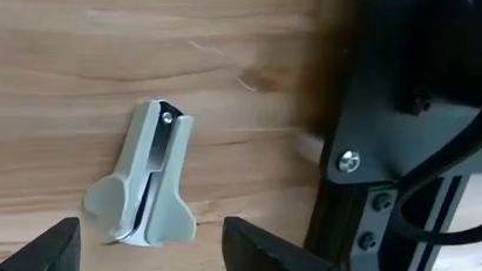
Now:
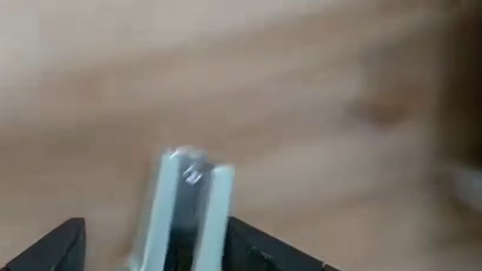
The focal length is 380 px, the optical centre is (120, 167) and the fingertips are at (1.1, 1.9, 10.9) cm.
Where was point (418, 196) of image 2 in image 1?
[275, 146]
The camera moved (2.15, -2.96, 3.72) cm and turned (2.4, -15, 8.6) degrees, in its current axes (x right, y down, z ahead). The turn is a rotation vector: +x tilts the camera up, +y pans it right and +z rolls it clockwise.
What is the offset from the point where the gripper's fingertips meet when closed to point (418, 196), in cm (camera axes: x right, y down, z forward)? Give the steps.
In image 1: (275, 146)
Lens distortion: small
With the camera's turn undone = (275, 146) rotated by (-2.4, 15, -8.6) degrees = (402, 125)
Shift in y = 125 − 196 = -71 px
Pixels from centre = 125 − 167 = -42 px
Depth = (focal length × move down − pixels from centre × move ahead) / shift = (380 × (-2.96) − (-42) × 3.72) / (-71) = (-1124.8 − (-156.24)) / (-71) = -968.56 / (-71) = 13.6 cm
Right of the camera = (x − centre x) × depth / focal length = (418 − 120) × 13.6 / 380 = 10.7 cm
Down from the camera = (y − centre y) × depth / focal length = (196 − 167) × 13.6 / 380 = 1.0 cm
From the fingertips = (right, down, depth) − fingertips = (10.7, 1.0, 13.6) − (1.1, 1.9, 10.9) = (9.6, -0.9, 2.7) cm
If I closed now, would that point be between the fingertips? no
